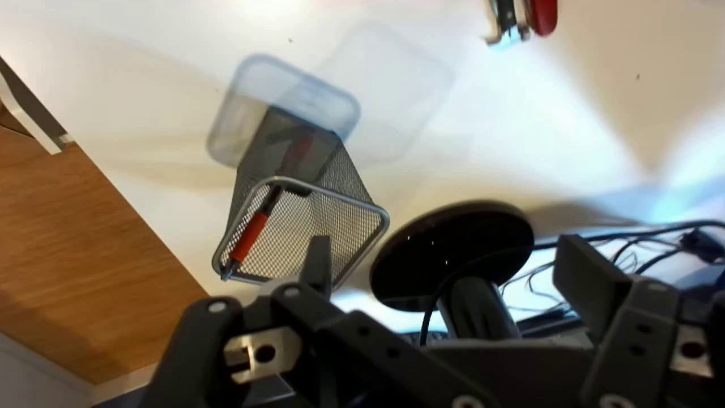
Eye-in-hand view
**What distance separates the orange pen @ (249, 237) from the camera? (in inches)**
The orange pen @ (249, 237) sits about 10.9 inches away.

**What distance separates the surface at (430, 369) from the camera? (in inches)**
The surface at (430, 369) sits about 3.1 inches away.

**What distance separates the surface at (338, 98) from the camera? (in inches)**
The surface at (338, 98) sits about 13.2 inches away.

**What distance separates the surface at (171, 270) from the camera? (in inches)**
The surface at (171, 270) sits about 61.1 inches away.

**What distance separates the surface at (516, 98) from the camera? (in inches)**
The surface at (516, 98) sits about 14.6 inches away.

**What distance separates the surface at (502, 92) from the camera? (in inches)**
The surface at (502, 92) sits about 14.4 inches away.

